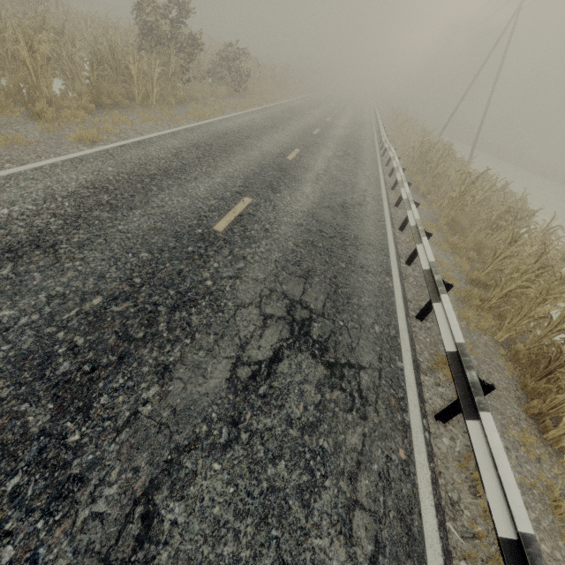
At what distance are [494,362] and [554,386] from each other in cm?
85

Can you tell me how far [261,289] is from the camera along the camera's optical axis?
429 cm

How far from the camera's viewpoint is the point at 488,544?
2807 millimetres

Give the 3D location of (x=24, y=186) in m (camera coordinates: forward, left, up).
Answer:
(4.62, 4.22, 1.57)

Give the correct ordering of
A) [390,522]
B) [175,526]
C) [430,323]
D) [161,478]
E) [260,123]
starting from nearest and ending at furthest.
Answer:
[175,526] < [161,478] < [390,522] < [430,323] < [260,123]

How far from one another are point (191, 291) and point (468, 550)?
402cm

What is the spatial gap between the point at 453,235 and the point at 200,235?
8718mm

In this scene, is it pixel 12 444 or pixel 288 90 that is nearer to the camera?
pixel 12 444

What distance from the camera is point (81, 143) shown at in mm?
6793

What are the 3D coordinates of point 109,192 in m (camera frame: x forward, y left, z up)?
(5.11, 3.14, 1.62)

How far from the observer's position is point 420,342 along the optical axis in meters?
4.79

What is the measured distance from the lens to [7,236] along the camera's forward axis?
3.68 m

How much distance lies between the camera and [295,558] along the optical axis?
2.15m

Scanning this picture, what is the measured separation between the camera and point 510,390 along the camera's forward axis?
4.61m

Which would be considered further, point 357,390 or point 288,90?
point 288,90

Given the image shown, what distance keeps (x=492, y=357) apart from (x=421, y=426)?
273 cm

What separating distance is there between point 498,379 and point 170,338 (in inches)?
205

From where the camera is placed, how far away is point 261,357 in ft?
11.1

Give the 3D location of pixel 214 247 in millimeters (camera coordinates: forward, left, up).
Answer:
(4711, 1126, 582)

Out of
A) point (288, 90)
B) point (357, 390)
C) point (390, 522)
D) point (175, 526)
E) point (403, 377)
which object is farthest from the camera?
point (288, 90)

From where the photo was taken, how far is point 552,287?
6.26 meters

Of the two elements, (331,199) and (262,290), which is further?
(331,199)

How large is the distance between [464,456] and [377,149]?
17252 millimetres
